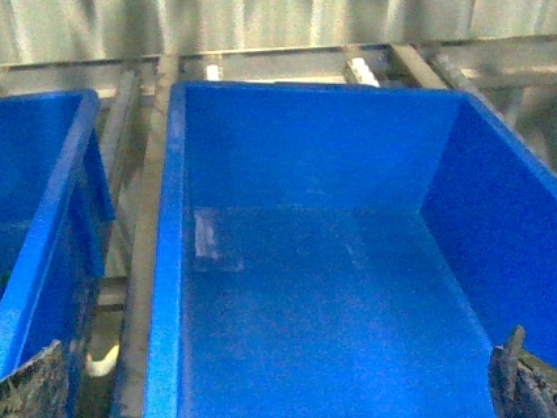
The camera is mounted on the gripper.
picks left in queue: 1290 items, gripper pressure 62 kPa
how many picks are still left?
1290 items
Find the depth of pixel (315, 260). Use cm. Digits only.
63.5
Say the depth of the box at (336, 321). Use cm. Digits only.
55.6
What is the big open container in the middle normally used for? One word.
Storage
Camera distance of pixel (76, 118), in cm? Digits only.
54.9
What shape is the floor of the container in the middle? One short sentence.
It's roughly rectangular.
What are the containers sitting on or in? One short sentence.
They're sitting in a frame of metal bars or rails.
